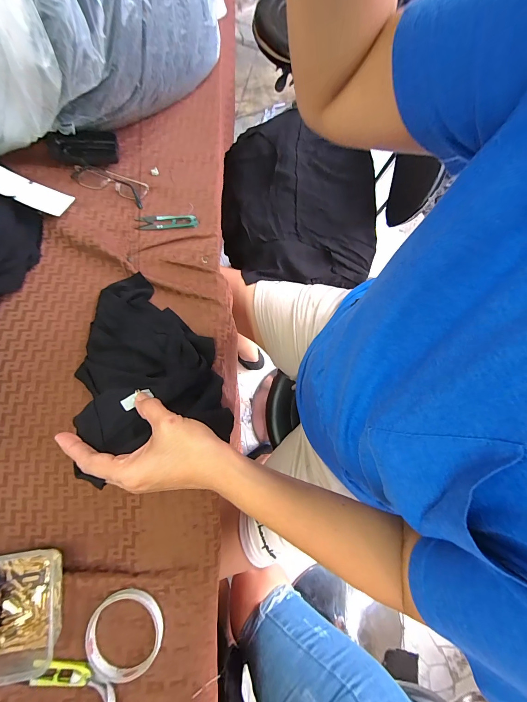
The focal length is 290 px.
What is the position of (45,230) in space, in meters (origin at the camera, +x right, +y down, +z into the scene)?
(-0.351, -0.194, 0.472)

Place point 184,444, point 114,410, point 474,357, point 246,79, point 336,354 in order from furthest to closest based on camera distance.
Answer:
1. point 246,79
2. point 336,354
3. point 114,410
4. point 184,444
5. point 474,357

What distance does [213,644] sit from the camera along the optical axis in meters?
0.349

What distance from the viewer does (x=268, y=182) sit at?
0.632 meters

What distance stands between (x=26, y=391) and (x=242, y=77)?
140.2cm

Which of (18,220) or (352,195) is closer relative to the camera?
(18,220)

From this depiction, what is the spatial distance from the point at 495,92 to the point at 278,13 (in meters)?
0.996

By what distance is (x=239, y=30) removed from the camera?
1.011 m

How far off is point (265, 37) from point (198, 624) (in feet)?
4.113

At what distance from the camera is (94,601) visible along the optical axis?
0.349m

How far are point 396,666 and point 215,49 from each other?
1.366m

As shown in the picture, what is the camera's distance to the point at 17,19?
31.7cm

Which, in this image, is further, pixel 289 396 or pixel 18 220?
pixel 289 396

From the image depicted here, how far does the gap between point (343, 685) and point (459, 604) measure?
16.29 inches

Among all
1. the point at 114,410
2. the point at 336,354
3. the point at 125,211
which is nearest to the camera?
the point at 114,410

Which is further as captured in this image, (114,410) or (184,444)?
(114,410)

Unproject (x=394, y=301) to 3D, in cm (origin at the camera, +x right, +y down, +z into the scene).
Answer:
(11.7, -4.4, 26.1)

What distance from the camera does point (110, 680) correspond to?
0.329 metres

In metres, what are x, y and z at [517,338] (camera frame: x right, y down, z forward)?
(0.150, -0.007, 0.172)

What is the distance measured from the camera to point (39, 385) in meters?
0.422

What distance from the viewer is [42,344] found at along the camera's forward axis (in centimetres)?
43.5

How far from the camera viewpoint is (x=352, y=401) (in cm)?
33.5

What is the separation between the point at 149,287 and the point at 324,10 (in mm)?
363
